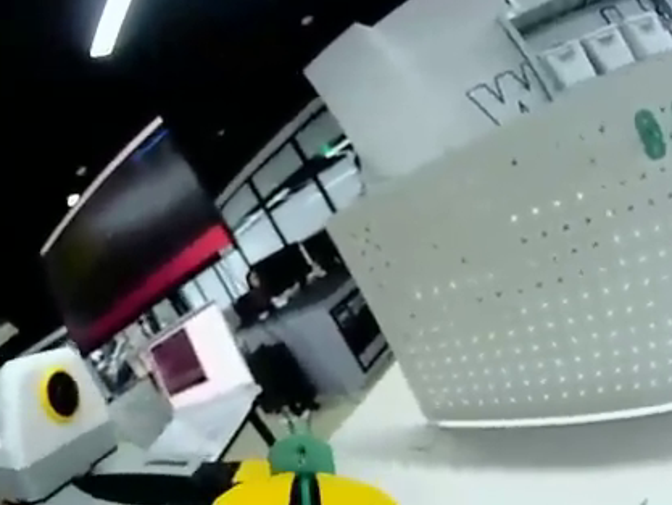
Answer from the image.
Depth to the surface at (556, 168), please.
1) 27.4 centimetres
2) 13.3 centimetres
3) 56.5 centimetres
1)
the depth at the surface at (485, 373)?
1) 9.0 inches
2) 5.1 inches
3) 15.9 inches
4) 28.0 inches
3)
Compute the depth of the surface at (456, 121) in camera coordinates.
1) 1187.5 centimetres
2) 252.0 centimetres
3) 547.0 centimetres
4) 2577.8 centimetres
2)
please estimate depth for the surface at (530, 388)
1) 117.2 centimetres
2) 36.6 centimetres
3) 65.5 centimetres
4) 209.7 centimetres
2)
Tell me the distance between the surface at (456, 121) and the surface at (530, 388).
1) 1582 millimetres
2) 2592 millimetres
2)
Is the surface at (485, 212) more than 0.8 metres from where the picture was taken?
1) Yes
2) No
2)
